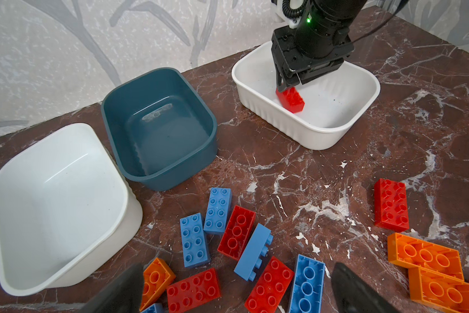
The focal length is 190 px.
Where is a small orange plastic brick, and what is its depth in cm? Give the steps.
Location: (436, 290)
Opposite edges: (438, 309), (449, 276)
Span in pixels = √((449 − 438)² + (309 − 276)²) = 35 px
Physical span ≈ 3.7 cm
Distance from the camera = focal length × physical span / span in pixels = 190 × 3.7 / 35 = 20.1 cm
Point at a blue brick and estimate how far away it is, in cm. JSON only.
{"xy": [250, 262], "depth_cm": 23.1}
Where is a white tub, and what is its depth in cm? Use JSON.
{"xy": [339, 95], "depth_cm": 37.6}
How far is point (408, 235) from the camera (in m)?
0.253
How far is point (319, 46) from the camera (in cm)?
23.7
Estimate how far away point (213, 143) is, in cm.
31.1
